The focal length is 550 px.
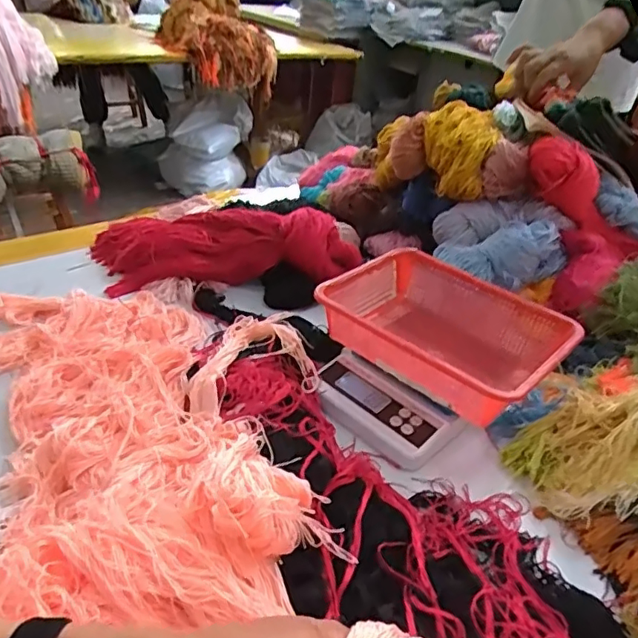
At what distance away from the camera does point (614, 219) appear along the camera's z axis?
777 millimetres

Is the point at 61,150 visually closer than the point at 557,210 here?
No

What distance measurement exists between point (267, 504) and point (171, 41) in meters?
2.286

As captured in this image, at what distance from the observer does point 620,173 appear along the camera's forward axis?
78.4 cm

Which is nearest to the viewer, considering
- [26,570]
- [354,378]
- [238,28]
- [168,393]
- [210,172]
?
[26,570]

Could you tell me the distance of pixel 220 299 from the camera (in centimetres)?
77.7

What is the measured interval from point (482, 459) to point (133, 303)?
47.3cm

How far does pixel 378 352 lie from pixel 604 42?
69.3 cm

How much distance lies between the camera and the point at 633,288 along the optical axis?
0.691m

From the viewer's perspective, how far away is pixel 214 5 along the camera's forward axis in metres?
2.388

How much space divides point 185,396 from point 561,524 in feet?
1.243

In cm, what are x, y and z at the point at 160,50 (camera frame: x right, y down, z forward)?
(-66.3, -112.3, 230.3)

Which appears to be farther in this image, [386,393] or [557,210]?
[557,210]

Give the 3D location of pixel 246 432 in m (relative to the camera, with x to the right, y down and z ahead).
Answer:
(-0.067, 0.105, 0.512)

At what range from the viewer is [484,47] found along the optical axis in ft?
8.386

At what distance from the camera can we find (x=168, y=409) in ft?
1.731

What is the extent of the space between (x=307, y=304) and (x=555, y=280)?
34.6cm

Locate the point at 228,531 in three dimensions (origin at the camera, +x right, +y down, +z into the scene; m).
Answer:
(-0.068, 0.160, 0.413)

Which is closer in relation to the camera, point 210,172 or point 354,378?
point 354,378

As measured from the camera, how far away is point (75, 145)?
1840 millimetres

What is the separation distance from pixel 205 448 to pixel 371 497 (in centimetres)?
15.2

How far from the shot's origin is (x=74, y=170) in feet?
6.164

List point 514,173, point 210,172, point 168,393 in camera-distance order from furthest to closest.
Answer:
point 210,172 > point 514,173 > point 168,393
